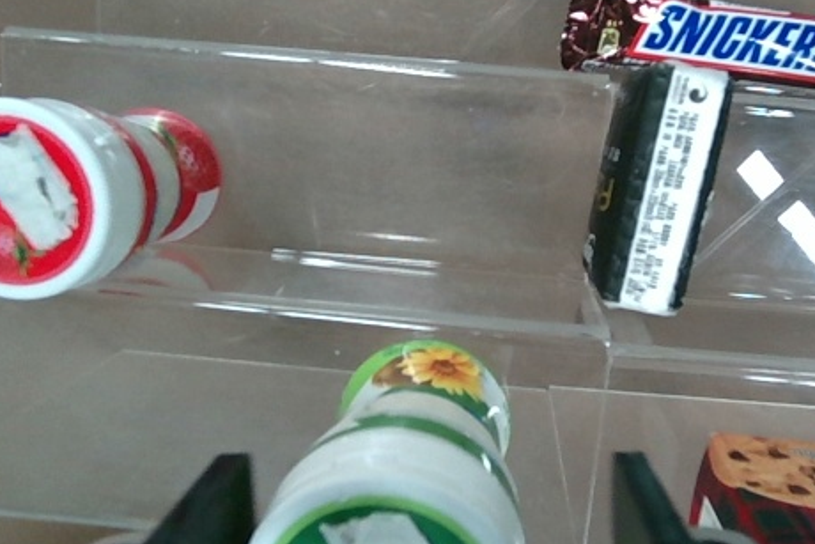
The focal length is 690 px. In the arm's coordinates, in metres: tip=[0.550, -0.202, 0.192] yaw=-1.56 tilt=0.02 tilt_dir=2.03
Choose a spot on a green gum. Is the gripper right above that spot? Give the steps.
Green gum: at (390, 534)
Going straight down, the gripper lands at: (434, 467)
Error right in the image ≈ -0.005 m
Error up in the image ≈ 0.004 m
Image right, in the arm's axes = (cos(yaw), sin(yaw)) = (cos(-1.56), sin(-1.56)) = (0.011, -1.000)
Image up, in the arm's axes = (-sin(yaw), cos(yaw)) = (1.000, 0.011)
Move = error right × image right + error up × image up = -0.005 × (0.011, -1.000) + 0.004 × (1.000, 0.011) = (0.004, 0.005) m
Target = tip + move = (0.550, -0.202) + (0.004, 0.005) = (0.554, -0.197) m
Length of the move = √(0.004² + 0.005²) = 0.006 m
Lined up (within 0.02 m)? 0.006 < 0.02, so yes
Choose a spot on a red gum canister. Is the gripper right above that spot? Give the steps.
Red gum canister: at (36, 195)
Going straight down, the gripper lands at: (434, 467)
Error right in the image ≈ -0.106 m
Error up in the image ≈ 0.061 m
Image right, in the arm's axes = (cos(yaw), sin(yaw)) = (cos(-1.56), sin(-1.56)) = (0.011, -1.000)
Image up, in the arm's axes = (-sin(yaw), cos(yaw)) = (1.000, 0.011)
Move = error right × image right + error up × image up = -0.106 × (0.011, -1.000) + 0.061 × (1.000, 0.011) = (0.060, 0.107) m
Target = tip + move = (0.550, -0.202) + (0.060, 0.107) = (0.610, -0.095) m
Length of the move = √(0.060² + 0.107²) = 0.123 m
Lined up (within 0.02 m)? 0.123 ≥ 0.02, so no
